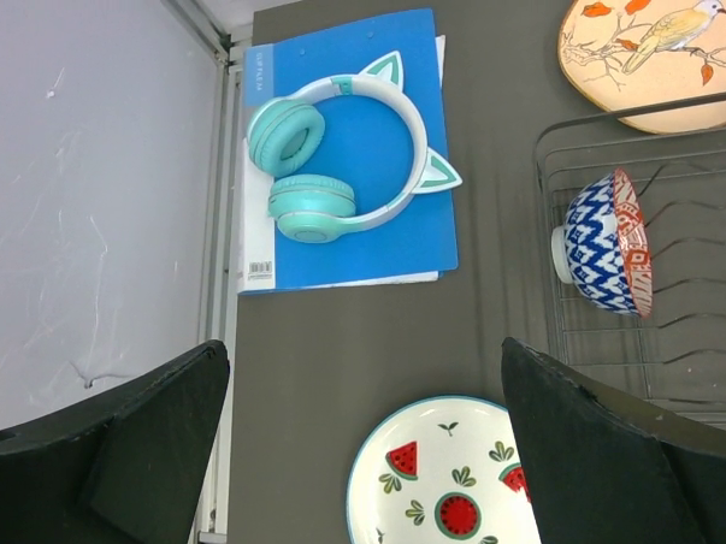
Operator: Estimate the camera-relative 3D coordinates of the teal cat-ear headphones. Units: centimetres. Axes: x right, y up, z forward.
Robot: [-4.6, 7.9, 45.6]
